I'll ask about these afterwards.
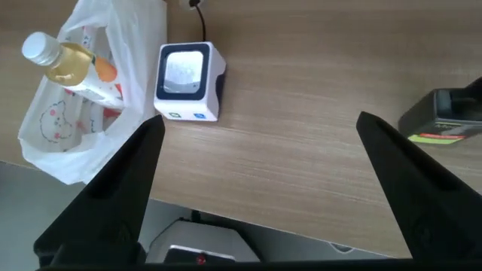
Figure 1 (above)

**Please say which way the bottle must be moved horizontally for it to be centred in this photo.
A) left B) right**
B) right

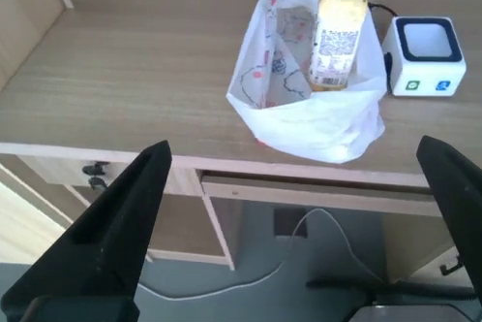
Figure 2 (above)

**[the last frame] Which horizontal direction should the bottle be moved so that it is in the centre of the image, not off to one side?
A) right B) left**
B) left

